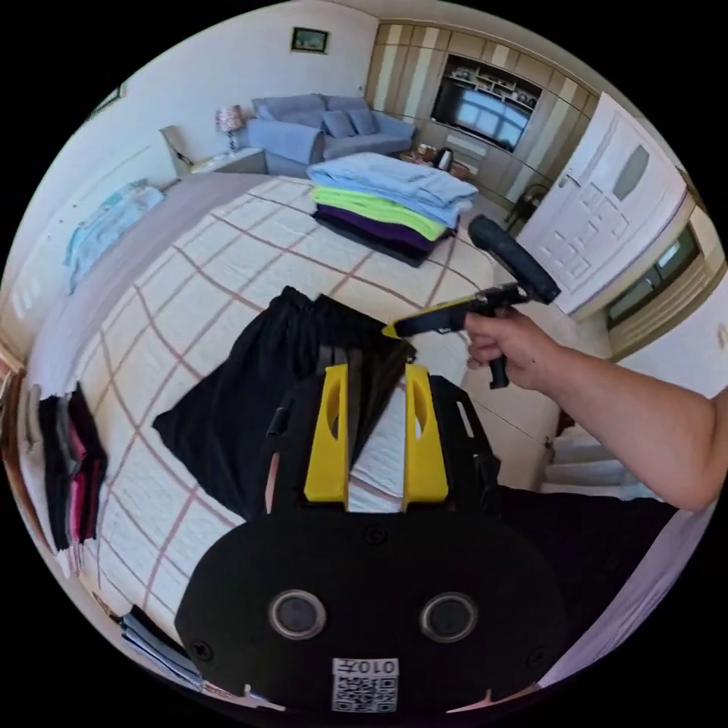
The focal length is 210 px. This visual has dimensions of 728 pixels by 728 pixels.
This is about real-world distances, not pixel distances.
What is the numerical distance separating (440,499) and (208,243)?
780mm

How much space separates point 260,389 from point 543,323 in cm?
208.4

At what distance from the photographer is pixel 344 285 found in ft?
1.47

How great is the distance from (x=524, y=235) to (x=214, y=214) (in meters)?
2.21

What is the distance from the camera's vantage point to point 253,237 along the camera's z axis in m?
0.49

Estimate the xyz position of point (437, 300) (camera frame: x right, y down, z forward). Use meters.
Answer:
(0.164, -0.163, 0.465)

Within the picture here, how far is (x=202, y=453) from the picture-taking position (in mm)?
268

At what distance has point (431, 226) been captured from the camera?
0.39m

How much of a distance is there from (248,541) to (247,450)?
29.7 cm

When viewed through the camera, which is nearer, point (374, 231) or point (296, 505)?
point (296, 505)

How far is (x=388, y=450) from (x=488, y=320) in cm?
24.7

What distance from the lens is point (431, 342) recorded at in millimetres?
422

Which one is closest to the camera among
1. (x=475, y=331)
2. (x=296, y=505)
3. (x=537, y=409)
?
(x=296, y=505)

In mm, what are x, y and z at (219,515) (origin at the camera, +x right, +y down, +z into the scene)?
(-244, 237, 249)

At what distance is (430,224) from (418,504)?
1.631 ft

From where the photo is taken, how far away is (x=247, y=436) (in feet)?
0.96

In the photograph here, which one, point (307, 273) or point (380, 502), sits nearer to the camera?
point (380, 502)

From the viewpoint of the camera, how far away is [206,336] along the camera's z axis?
362 millimetres

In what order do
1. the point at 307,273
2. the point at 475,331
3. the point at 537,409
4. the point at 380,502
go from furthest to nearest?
the point at 537,409
the point at 307,273
the point at 380,502
the point at 475,331

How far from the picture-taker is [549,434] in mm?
1078

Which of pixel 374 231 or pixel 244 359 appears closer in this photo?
pixel 244 359

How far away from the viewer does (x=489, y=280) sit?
0.53m

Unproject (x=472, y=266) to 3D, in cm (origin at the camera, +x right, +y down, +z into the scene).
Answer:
(30.4, -30.3, 53.3)
